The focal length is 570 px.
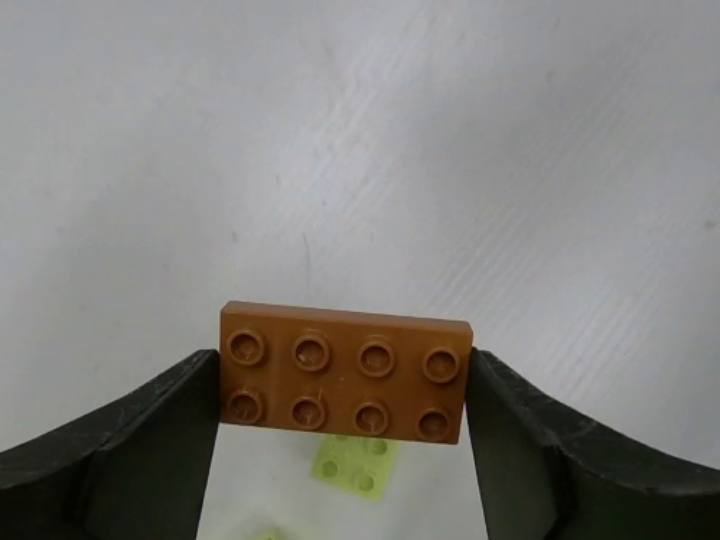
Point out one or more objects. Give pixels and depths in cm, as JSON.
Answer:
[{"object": "orange-brown lego", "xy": [342, 373], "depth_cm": 14.4}]

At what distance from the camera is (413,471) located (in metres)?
0.247

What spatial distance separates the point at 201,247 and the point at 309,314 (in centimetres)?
13.1

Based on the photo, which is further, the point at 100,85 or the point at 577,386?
the point at 100,85

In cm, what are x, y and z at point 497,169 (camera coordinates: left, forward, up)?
(-6.1, 25.3, 4.4)

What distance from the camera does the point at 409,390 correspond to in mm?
143

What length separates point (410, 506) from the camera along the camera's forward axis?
246mm

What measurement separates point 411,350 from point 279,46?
180mm

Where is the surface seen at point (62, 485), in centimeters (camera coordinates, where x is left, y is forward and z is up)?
(3.7, 6.9, -2.7)

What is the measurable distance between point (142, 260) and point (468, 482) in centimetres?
18.0

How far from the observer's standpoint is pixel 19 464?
0.247ft

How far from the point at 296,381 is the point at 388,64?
17.0cm

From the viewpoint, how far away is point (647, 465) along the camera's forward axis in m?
0.070

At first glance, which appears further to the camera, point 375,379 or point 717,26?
point 717,26

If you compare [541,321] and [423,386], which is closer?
[423,386]

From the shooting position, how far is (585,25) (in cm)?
25.4

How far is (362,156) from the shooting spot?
0.258 meters

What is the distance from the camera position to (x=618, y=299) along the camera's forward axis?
0.245 metres
